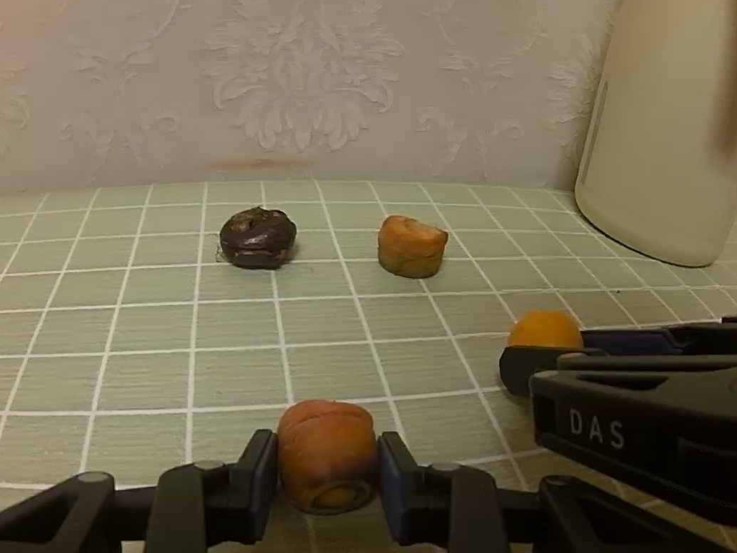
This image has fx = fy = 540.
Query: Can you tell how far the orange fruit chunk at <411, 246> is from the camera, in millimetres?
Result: 267 millimetres
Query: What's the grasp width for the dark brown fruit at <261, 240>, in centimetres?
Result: 4.0 centimetres
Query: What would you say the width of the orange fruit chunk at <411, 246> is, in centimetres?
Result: 3.6 centimetres
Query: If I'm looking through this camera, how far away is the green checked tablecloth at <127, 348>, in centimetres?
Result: 21.6 centimetres
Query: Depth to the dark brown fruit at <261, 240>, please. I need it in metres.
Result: 0.266 metres
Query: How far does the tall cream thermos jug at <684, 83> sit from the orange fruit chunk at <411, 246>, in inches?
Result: 8.4 inches
